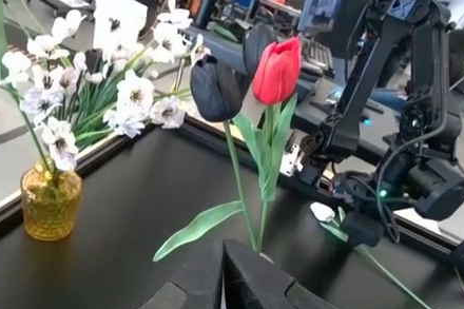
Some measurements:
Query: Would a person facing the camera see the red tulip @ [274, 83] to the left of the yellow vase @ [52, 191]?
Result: yes
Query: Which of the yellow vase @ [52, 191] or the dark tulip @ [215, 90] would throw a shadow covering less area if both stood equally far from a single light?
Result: the dark tulip
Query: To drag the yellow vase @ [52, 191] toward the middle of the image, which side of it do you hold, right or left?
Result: right
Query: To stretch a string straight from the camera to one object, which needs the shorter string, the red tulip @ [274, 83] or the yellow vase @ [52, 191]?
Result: the red tulip
